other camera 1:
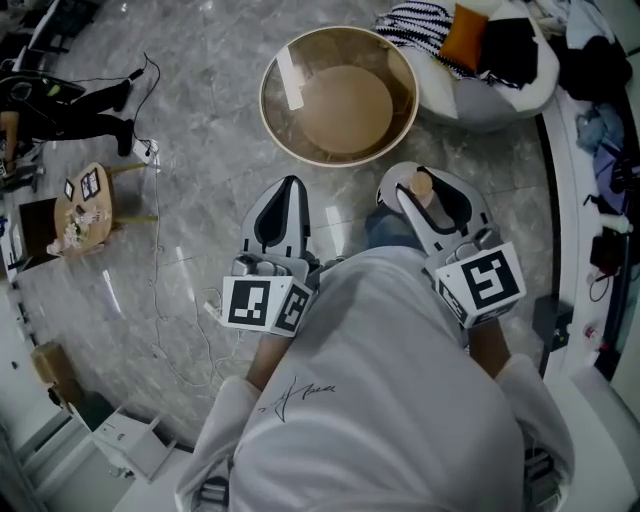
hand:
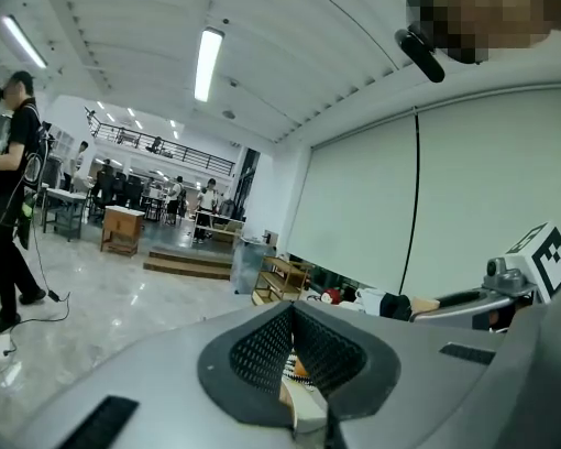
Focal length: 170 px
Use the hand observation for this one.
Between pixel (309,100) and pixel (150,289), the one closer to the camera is pixel (150,289).
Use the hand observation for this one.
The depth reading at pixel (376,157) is 5.1 ft.
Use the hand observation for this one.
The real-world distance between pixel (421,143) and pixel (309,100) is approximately 5.0 ft.
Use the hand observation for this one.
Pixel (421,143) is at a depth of 3.7 ft.
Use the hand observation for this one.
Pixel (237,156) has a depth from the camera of 16.1 ft.
